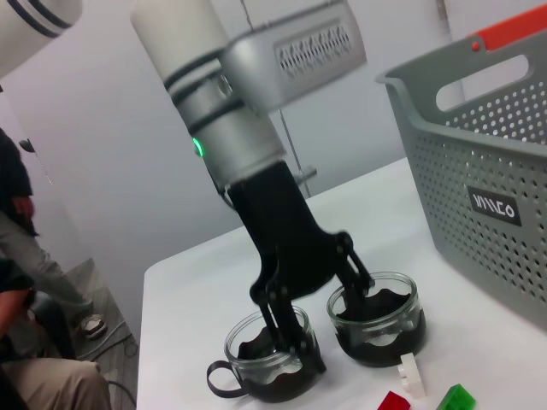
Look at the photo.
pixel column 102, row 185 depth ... 916 millimetres.
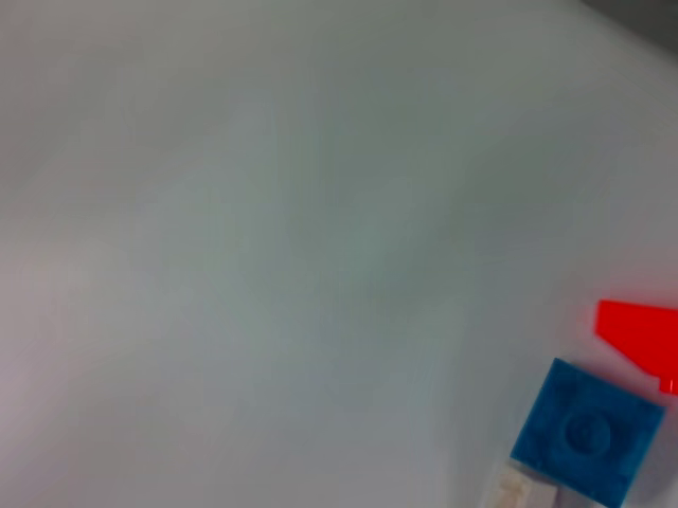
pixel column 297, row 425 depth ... 218 millimetres.
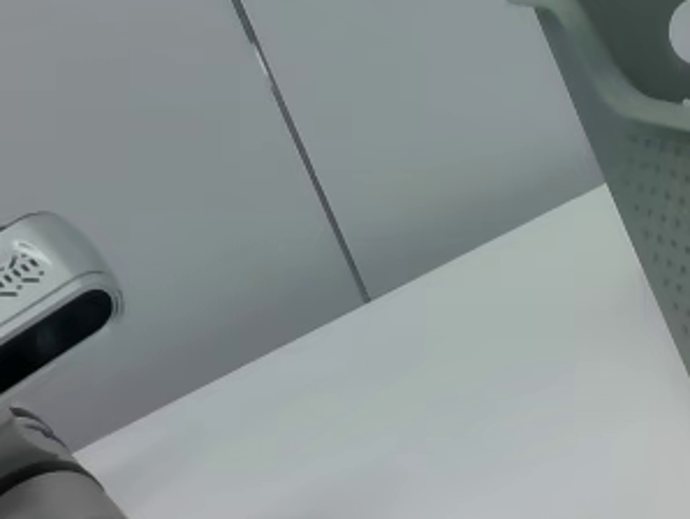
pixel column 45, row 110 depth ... 912 millimetres.
